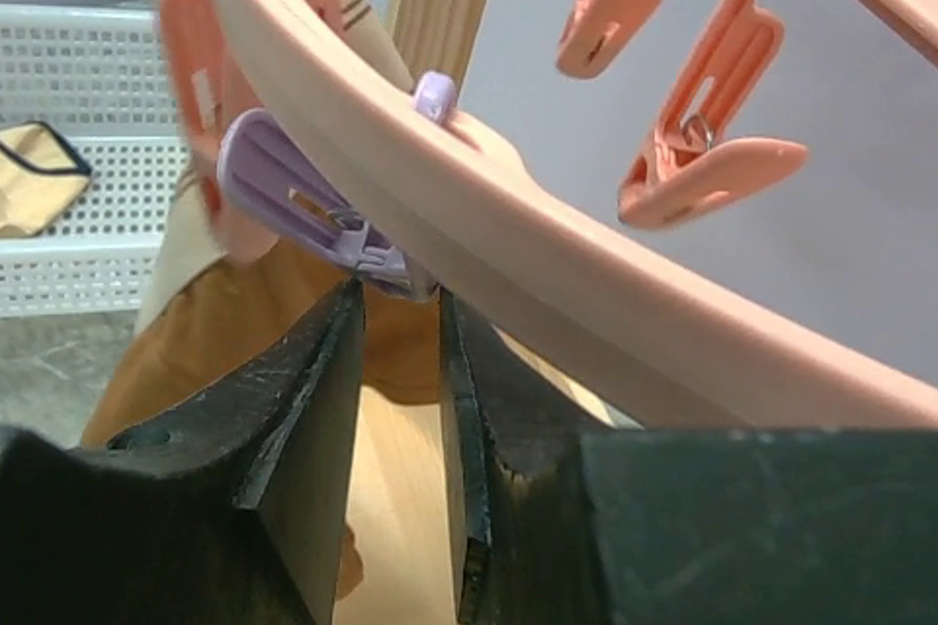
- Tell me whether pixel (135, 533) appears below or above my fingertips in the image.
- Pixel (135, 533) appears below the fingertips in the image.
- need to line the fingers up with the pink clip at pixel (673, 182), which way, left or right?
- That's right.
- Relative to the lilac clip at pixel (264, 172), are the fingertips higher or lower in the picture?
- In the picture, the fingertips appear lower than the lilac clip at pixel (264, 172).
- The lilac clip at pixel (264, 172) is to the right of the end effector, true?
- no
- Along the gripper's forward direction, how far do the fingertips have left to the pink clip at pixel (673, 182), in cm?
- About 2.0 cm, forward only.
